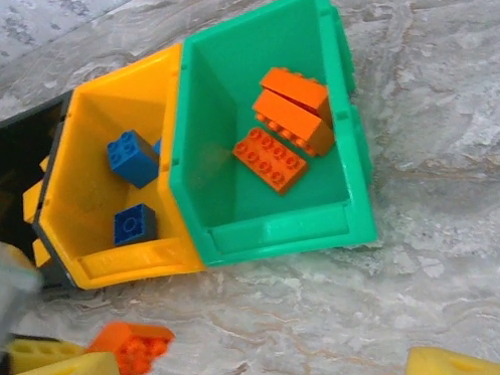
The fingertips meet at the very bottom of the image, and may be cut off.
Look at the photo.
**Question for the scene: gripper goes 60 cm ahead in its facing direction — is the yellow-orange bin near [134, 97] still beyond it? Return a boolean.**
false

**Question for the scene: gripper goes 50 cm ahead in its facing direction — is the orange lego near [280, 167] still beyond it? Return a boolean.**
false

**Question for the scene: gripper goes 30 cm ahead in its facing direction — is the green bin near [329, 190] still beyond it? Return a boolean.**
false

**Question for the scene: gripper goes 50 cm ahead in its facing direction — is the blue brick near [134, 224] still beyond it? Return a boolean.**
false

